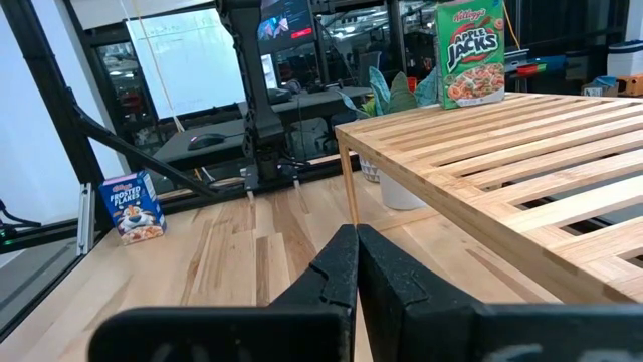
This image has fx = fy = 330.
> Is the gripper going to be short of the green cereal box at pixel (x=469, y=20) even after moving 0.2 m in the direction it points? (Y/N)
Y
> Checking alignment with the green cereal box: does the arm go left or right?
right
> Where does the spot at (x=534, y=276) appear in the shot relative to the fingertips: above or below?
below
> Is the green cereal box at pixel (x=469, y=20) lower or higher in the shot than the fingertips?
higher
